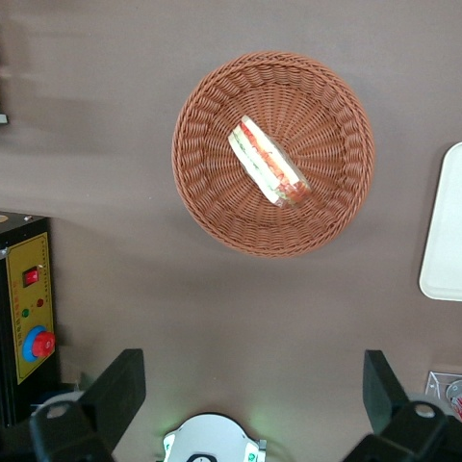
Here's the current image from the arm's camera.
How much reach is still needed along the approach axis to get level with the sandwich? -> around 13.8 inches
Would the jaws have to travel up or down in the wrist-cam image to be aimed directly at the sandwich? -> up
